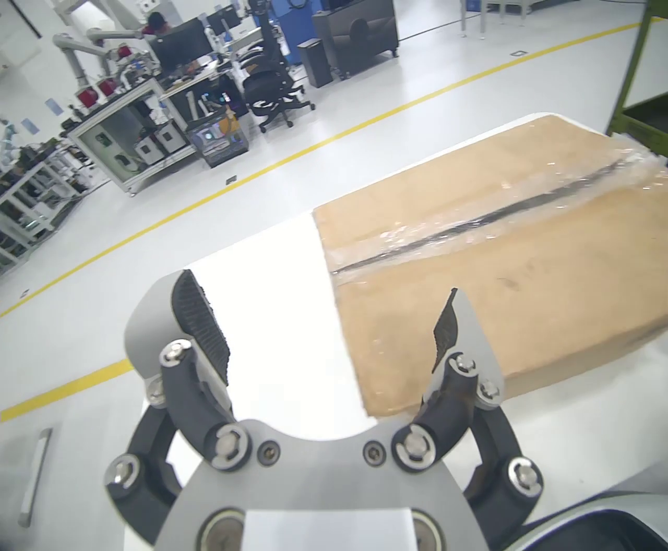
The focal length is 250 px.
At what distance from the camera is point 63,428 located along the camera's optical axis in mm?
1227

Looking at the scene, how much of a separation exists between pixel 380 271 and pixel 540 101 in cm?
225.3

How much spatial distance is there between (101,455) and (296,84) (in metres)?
4.386

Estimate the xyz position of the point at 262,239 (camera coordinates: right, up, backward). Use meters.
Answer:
(-0.152, 0.094, -0.593)

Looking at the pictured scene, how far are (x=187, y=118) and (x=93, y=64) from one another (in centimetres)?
172.6

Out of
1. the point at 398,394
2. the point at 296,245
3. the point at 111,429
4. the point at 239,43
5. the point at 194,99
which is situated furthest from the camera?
the point at 239,43

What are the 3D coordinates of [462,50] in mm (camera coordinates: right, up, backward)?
(1442, 2425, -2460)

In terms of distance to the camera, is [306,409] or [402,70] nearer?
[306,409]

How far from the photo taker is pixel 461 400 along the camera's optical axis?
0.072 meters

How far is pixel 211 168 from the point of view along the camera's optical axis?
104.38 inches

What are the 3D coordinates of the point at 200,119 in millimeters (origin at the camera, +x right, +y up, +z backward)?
(-1266, 1595, -2422)

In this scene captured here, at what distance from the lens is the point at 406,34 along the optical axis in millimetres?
3330

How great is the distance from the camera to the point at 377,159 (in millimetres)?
1736

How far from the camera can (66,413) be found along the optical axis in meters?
1.287

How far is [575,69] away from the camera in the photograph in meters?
1.644

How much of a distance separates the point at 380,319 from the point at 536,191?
182 mm

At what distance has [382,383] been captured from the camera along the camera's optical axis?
0.173m

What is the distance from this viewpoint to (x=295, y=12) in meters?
3.263

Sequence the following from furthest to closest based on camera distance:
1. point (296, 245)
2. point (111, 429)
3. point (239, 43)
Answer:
point (239, 43), point (111, 429), point (296, 245)

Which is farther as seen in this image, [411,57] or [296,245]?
[411,57]

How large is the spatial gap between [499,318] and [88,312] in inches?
100.38

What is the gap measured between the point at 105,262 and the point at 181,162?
5.411 feet

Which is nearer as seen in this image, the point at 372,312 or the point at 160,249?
the point at 372,312
